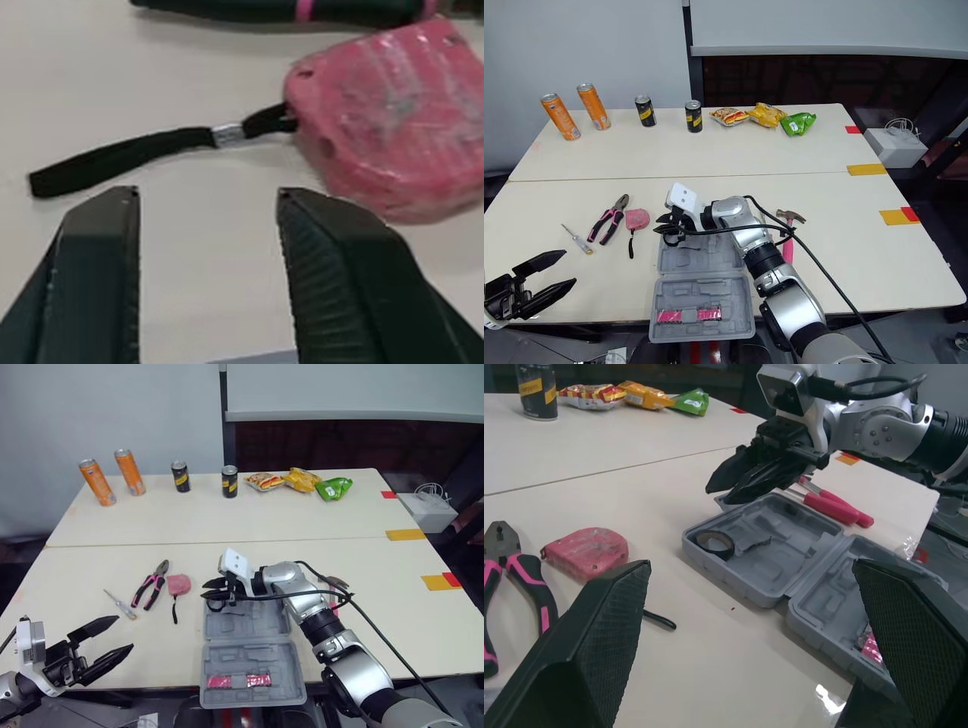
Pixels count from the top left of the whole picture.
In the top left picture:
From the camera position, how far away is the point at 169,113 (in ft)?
0.717

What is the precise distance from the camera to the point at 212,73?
0.754 feet

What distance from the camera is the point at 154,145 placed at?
0.206m

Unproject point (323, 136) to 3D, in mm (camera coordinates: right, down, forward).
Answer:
(21, -12, 199)

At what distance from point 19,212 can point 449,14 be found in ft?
0.495

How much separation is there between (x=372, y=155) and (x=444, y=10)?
73 millimetres

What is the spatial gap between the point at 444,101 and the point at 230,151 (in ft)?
0.196

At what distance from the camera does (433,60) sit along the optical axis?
21.3 cm

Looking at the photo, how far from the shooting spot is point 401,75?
20.9 cm

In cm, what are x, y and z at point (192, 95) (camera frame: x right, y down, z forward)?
(-1.6, -2.7, 22.4)

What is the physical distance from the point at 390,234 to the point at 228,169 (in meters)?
0.124

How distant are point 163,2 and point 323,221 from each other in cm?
16.4

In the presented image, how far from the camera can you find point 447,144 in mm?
195

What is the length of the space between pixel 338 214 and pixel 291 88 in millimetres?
120

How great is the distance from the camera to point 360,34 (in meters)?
0.240

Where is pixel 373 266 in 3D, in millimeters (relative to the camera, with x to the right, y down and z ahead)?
(14, 9, 79)

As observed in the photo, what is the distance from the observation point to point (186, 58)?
0.767ft

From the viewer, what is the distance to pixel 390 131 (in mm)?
197
